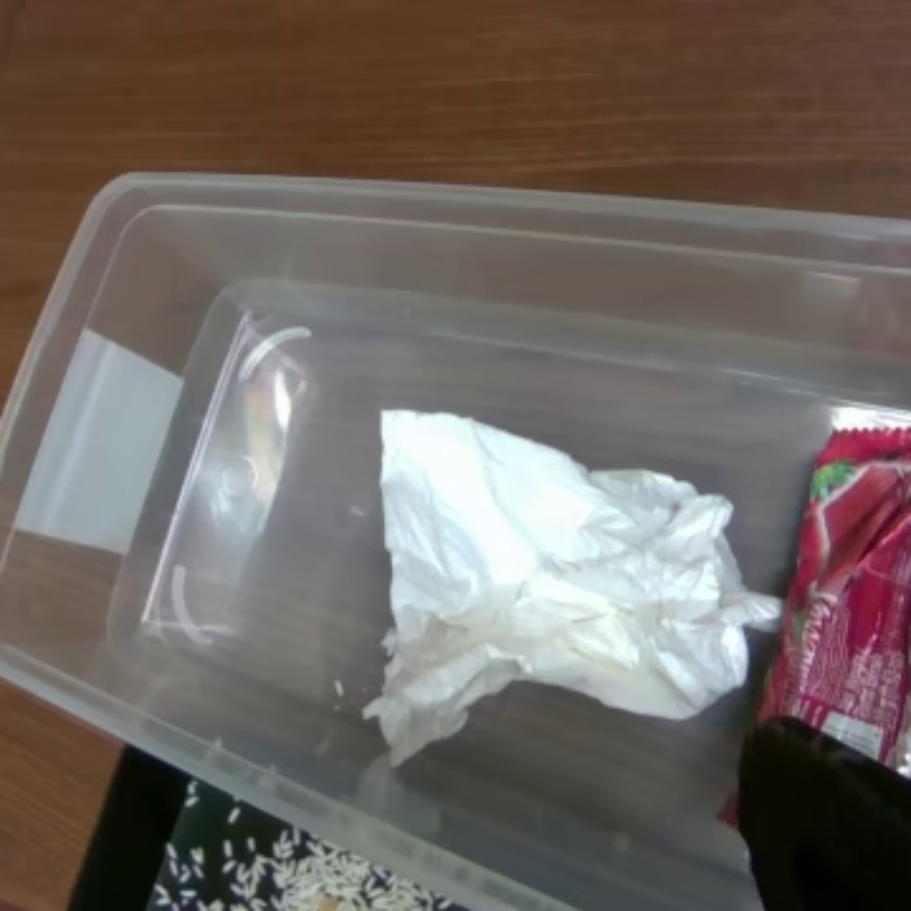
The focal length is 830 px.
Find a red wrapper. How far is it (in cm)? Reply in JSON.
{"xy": [886, 477], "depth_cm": 25.3}
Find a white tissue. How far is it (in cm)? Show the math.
Pixel: (565, 585)
Edge pixels: (393, 586), (777, 609)
Size in the image = sqrt((777 - 393)**2 + (609 - 586)**2) = 385 px
Actual size ~ 12.2 cm
Distance from the camera = focal length * actual size / size in the image = 830 * 12.2 / 385 = 26.3 cm
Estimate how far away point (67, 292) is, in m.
0.308
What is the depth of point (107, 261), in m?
0.317
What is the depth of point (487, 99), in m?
0.377
